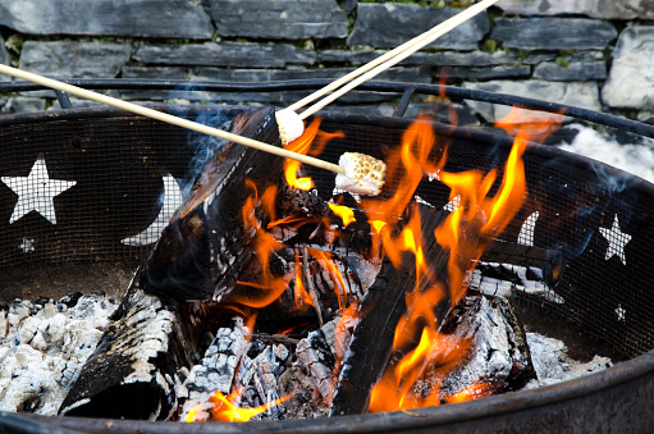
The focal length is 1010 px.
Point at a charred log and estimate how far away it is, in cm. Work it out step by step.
Location: (384, 320)
Opposite edges: (335, 415), (440, 213)
Span in pixels = √((440 − 335)² + (415 − 213)²) = 228 px
True span ≈ 20.6 cm
Depth = focal length × true span ÷ span in pixels = 1010 × 20.6 ÷ 228 = 91.3 cm
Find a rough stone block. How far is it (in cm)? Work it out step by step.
Location: (225, 55)
Opposite edges: (135, 54), (316, 55)
Span in pixels = √((316 − 135)² + (55 − 54)²) = 181 px
True span ≈ 32.1 cm
Depth = focal length × true span ÷ span in pixels = 1010 × 32.1 ÷ 181 = 179.1 cm
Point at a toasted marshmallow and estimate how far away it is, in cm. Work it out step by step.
Location: (361, 174)
Opposite edges: (338, 164), (384, 181)
Span in pixels = √((384 − 338)² + (181 − 164)²) = 49 px
True span ≈ 4.8 cm
Depth = focal length × true span ÷ span in pixels = 1010 × 4.8 ÷ 49 = 98.9 cm
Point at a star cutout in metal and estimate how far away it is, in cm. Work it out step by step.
Location: (616, 241)
Opposite edges: (616, 214), (623, 264)
Span in pixels = √((623 − 616)² + (264 − 214)²) = 50 px
True span ≈ 5.4 cm
Depth = focal length × true span ÷ span in pixels = 1010 × 5.4 ÷ 50 = 109.1 cm
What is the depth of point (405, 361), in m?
0.92
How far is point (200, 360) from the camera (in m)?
0.98
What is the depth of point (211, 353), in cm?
98.0
